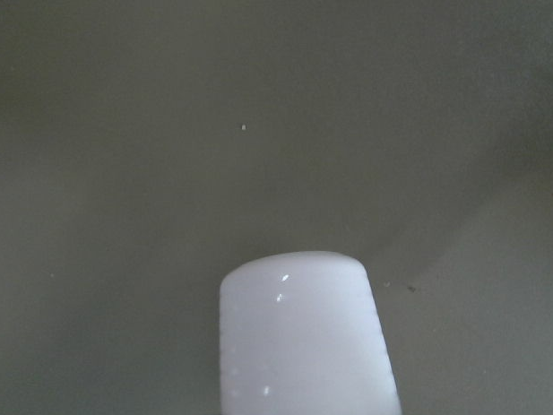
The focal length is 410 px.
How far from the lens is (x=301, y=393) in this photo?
104 millimetres

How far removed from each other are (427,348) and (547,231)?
98 mm

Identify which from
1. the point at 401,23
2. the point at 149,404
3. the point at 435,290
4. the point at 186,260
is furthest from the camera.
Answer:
the point at 149,404

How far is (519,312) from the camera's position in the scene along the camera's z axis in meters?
0.242

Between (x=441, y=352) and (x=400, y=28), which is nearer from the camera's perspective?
(x=400, y=28)

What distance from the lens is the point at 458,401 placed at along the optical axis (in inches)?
10.23

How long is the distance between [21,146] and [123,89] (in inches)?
3.53

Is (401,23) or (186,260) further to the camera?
(186,260)

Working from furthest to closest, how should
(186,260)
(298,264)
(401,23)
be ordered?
(186,260), (401,23), (298,264)

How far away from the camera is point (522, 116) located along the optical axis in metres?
0.223

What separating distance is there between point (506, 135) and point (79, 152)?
266 millimetres

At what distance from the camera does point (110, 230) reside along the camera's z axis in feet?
0.944

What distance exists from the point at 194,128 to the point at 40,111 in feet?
0.365

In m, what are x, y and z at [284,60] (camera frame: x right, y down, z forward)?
(0.005, -0.086, 0.243)

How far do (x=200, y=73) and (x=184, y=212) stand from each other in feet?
0.292

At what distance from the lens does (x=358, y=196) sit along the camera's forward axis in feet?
0.817

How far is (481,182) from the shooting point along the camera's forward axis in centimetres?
23.3

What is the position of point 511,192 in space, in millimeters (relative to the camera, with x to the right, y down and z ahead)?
(132, -9, 231)

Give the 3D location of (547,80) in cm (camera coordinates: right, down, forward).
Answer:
(14.3, -6.7, 21.8)

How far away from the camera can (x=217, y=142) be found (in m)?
0.261

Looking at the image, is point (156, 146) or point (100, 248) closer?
point (156, 146)

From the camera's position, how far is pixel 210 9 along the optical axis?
0.807ft

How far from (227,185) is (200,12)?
105mm
